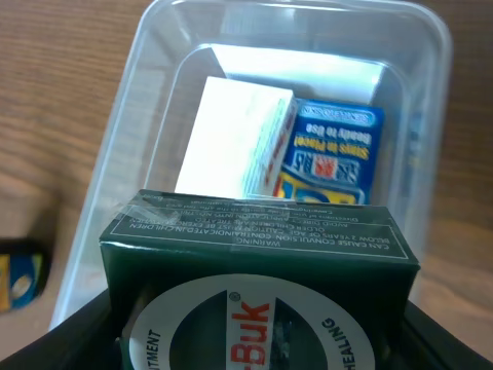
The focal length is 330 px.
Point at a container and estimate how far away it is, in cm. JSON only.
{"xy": [355, 51], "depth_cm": 15.5}
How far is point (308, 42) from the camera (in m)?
0.161
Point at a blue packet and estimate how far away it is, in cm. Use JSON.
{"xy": [329, 165], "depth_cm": 19.0}
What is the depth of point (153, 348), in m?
0.074
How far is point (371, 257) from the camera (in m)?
0.063
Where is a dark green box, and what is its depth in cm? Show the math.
Location: (180, 237)
Edge pixels: (101, 252), (409, 291)
Size in the image = √((409 − 101)² + (291 − 252)²) = 310 px
Real size ≈ 6.1 cm
Distance = focal length × real size ÷ size in the image = 330 × 6.1 ÷ 310 = 6.5 cm
